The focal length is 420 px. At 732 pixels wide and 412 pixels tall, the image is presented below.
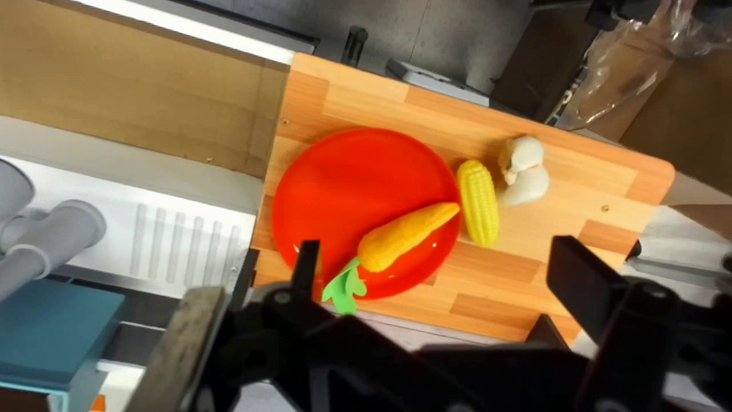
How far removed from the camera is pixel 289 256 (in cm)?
44.1

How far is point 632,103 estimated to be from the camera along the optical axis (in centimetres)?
110.0

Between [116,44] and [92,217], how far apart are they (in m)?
0.189

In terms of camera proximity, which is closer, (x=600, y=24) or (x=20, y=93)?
(x=600, y=24)

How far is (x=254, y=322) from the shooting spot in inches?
4.37

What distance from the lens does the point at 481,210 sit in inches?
16.16

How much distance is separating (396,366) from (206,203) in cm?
40.0

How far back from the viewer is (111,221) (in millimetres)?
441

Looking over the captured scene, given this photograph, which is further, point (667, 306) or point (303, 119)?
point (303, 119)

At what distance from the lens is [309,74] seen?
0.387m

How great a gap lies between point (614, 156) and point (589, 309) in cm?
34.8

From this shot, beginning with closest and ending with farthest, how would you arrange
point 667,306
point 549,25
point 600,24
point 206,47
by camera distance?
point 667,306 → point 600,24 → point 206,47 → point 549,25

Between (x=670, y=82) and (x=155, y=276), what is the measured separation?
120.8 cm

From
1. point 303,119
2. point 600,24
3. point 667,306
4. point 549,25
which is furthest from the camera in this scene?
point 549,25

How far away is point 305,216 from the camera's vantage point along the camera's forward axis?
43.2 cm

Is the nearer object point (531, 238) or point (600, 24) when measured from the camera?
point (600, 24)

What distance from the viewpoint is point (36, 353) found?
1.029ft

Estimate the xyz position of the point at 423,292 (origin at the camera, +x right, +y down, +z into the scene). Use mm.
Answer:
(63, 95, 473)

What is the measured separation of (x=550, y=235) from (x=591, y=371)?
1.328 ft

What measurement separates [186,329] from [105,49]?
47.4 centimetres

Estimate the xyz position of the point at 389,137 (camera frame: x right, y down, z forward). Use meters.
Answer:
(0.021, -0.068, 0.402)

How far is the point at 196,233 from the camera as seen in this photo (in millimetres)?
452

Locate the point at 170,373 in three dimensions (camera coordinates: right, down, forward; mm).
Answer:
(-40, 34, 85)
